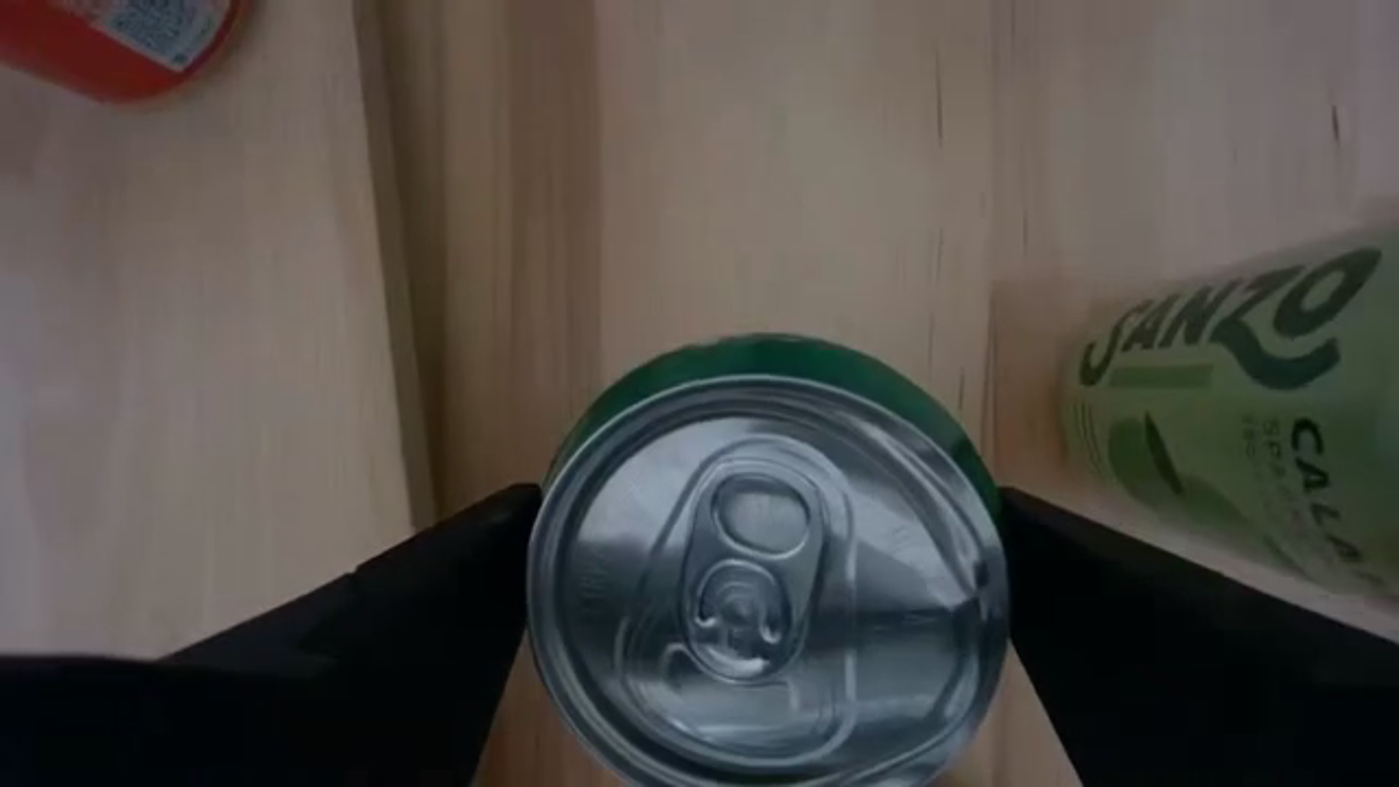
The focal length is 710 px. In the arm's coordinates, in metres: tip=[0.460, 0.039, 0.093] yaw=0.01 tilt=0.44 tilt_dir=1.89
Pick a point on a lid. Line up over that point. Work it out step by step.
Lid: pixel (770, 565)
Spot straight below the gripper: (769, 523)
Offset right in the picture ≈ 0.002 m
Offset up in the picture ≈ -0.002 m
Picture right, in the arm's axes = (cos(yaw), sin(yaw)) = (cos(0.01), sin(0.01)) = (1.000, 0.010)
Picture up, in the arm's axes = (-sin(yaw), cos(yaw)) = (-0.010, 1.000)
Move = offset right × picture right + offset up × picture up = 0.002 × (1.000, 0.010) + (-0.002) × (-0.010, 1.000) = (0.002, -0.002) m
Target = tip + move = (0.460, 0.039) + (0.002, -0.002) = (0.462, 0.037) m
Length of the move = √(0.002² + (-0.002)²) = 0.003 m
Lined up to begin with (within 0.02 m)? 0.003 < 0.02, so yes
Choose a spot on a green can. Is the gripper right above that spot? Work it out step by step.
Green can: pixel (1231, 405)
Spot straight below the gripper: (769, 523)
Offset right in the picture ≈ 0.076 m
Offset up in the picture ≈ 0.018 m
Picture right, in the arm's axes = (cos(yaw), sin(yaw)) = (cos(0.01), sin(0.01)) = (1.000, 0.010)
Picture up, in the arm's axes = (-sin(yaw), cos(yaw)) = (-0.010, 1.000)
Move = offset right × picture right + offset up × picture up = 0.076 × (1.000, 0.010) + 0.018 × (-0.010, 1.000) = (0.076, 0.019) m
Target = tip + move = (0.460, 0.039) + (0.076, 0.019) = (0.536, 0.058) m
Length of the move = √(0.076² + 0.019²) = 0.078 m
Lined up (within 0.02 m)? 0.078 ≥ 0.02, so no
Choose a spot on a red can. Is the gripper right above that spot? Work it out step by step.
Red can: pixel (123, 51)
Spot straight below the gripper: (769, 523)
Offset right in the picture ≈ -0.137 m
Offset up in the picture ≈ 0.095 m
Picture right, in the arm's axes = (cos(yaw), sin(yaw)) = (cos(0.01), sin(0.01)) = (1.000, 0.010)
Picture up, in the arm's axes = (-sin(yaw), cos(yaw)) = (-0.010, 1.000)
Move = offset right × picture right + offset up × picture up = -0.137 × (1.000, 0.010) + 0.095 × (-0.010, 1.000) = (-0.138, 0.094) m
Target = tip + move = (0.460, 0.039) + (-0.138, 0.094) = (0.322, 0.133) m
Length of the move = √((-0.138)² + 0.094²) = 0.167 m
Lined up (within 0.02 m)? 0.167 ≥ 0.02, so no
